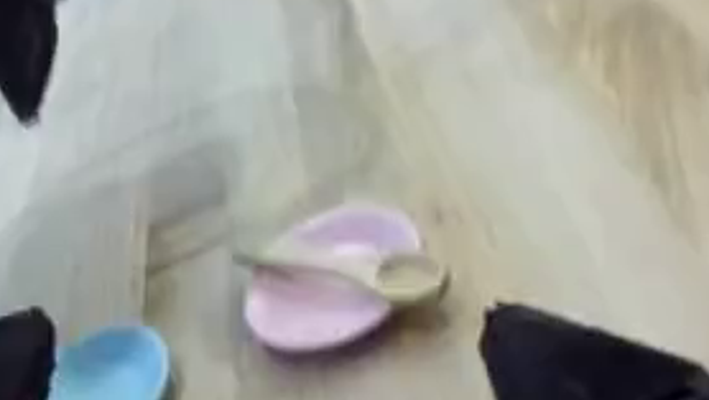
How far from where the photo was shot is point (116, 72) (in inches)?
25.99

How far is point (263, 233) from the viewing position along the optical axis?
17.51 inches

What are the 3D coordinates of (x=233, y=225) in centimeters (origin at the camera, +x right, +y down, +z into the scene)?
(-6.0, 1.3, 45.9)

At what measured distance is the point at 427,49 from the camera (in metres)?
0.510

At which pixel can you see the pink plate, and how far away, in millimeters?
(317, 299), 388 millimeters

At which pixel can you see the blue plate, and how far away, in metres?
(100, 388), 0.398 metres

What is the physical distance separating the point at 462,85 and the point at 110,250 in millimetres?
200

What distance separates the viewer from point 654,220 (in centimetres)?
35.6

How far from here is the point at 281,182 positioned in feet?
1.544

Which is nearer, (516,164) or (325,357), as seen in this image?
(325,357)

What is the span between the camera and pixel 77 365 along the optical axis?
411 millimetres

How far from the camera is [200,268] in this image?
0.442m

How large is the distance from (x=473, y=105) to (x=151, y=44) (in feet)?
0.991

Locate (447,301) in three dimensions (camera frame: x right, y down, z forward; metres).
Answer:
(0.035, 0.040, 0.365)

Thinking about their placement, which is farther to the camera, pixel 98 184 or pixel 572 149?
pixel 98 184

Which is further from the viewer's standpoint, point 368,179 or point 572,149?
point 368,179

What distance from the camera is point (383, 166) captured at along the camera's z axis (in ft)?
1.469

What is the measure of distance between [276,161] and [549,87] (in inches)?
5.50

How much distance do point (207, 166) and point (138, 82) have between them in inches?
5.81
